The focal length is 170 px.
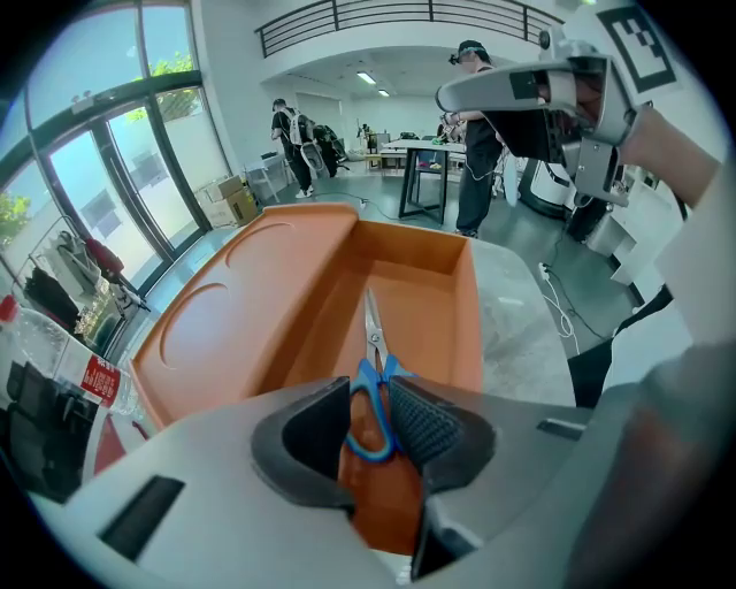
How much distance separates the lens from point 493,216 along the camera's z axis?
1.821 meters

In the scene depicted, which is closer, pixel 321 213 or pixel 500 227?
pixel 321 213

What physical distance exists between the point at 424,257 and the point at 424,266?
0.012 meters

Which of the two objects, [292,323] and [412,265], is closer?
[292,323]

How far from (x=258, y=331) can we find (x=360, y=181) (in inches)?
141.06

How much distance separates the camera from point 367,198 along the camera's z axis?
2.293 meters

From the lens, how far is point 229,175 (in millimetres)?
2340

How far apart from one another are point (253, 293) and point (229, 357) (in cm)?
5.1

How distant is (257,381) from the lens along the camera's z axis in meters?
0.082

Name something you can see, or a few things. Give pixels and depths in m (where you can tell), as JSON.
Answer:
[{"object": "blue-handled scissors", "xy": [370, 385]}, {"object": "orange container", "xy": [452, 303], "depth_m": 0.169}]

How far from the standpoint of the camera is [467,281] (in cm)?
14.6

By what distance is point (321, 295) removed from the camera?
0.146 metres

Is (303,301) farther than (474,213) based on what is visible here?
No

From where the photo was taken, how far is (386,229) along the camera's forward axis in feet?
0.604

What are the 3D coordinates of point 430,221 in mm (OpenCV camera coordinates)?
(664, -768, 1722)

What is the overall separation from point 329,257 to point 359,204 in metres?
2.323

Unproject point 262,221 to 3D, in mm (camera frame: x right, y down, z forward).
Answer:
(-141, -96, 202)

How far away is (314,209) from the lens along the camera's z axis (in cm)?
19.1
